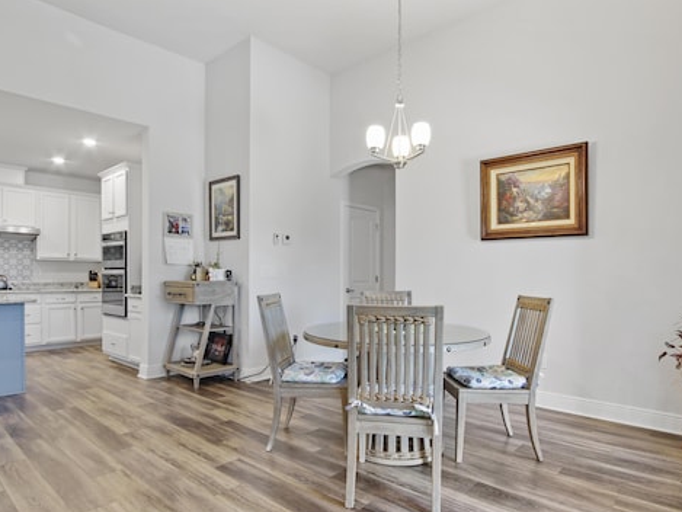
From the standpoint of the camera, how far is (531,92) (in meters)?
3.68

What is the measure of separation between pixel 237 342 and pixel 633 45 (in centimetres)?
423

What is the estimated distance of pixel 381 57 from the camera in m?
4.80

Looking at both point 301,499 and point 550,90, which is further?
point 550,90

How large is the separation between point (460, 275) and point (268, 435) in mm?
2174

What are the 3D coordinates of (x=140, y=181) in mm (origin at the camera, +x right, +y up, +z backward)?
(-2499, 931, -5538)

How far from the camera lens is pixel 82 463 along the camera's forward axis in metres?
2.60

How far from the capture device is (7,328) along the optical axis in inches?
160

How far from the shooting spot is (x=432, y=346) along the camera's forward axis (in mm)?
2217

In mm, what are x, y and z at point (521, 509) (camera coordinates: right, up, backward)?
(836, -1178, -2059)

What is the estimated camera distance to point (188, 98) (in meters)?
4.98

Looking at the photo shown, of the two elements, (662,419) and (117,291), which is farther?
(117,291)

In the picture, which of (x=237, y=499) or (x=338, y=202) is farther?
(x=338, y=202)

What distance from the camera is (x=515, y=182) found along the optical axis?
12.3ft

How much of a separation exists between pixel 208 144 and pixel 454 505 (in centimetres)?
436

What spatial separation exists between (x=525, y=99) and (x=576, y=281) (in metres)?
1.55

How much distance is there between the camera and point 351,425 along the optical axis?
2112mm

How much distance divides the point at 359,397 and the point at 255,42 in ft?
12.7

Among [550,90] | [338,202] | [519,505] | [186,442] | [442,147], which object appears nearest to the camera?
[519,505]

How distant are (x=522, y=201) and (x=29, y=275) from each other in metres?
7.28

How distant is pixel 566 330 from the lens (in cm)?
348

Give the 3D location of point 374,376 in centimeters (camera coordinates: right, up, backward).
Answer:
(16, -58, -216)

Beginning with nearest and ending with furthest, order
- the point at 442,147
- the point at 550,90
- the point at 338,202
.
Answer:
the point at 550,90 → the point at 442,147 → the point at 338,202
